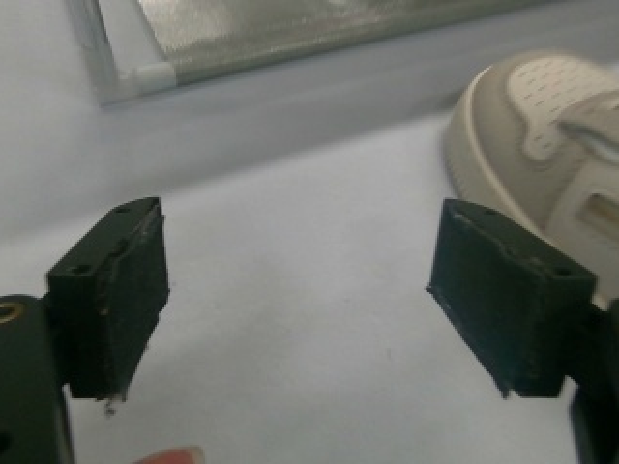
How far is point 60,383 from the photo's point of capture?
5.8 cm

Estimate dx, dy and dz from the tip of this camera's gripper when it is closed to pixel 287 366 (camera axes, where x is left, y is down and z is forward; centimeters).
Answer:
(0.3, 4.6, 2.2)

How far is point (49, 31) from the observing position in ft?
0.657

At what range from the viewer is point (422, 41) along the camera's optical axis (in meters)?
0.233

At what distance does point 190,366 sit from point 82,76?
0.480ft

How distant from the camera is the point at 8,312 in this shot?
0.220ft

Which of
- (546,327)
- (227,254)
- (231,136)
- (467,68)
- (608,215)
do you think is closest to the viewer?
(546,327)

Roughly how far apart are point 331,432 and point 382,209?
0.084 m

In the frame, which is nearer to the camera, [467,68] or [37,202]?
[37,202]

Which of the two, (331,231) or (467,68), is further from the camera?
(467,68)

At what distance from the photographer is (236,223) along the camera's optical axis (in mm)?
155

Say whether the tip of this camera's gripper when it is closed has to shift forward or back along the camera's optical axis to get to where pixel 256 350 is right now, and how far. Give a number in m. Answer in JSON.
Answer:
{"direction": "forward", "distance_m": 0.023}

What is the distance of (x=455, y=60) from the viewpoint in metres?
0.228

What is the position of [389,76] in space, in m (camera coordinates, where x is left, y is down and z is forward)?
(-0.040, -0.078, 0.213)

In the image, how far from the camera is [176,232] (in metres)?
0.149

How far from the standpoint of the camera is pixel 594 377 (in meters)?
0.070

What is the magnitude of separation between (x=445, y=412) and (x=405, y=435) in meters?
0.015

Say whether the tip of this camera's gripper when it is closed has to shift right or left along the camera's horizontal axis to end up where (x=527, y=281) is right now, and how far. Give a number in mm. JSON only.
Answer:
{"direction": "right", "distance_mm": 42}

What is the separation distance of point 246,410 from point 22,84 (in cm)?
17.3

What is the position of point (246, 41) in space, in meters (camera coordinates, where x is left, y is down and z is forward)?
(0.032, -0.097, 0.211)

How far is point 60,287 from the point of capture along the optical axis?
6.7cm

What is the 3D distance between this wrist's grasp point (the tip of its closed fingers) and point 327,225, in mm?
53

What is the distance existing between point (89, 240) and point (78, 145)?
4.24 inches

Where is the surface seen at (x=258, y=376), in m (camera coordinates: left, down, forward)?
(0.016, 0.044, 0.127)

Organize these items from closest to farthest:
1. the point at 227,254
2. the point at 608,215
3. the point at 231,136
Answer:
1. the point at 608,215
2. the point at 227,254
3. the point at 231,136

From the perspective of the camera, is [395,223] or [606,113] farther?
[395,223]

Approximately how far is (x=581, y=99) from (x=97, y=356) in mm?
159
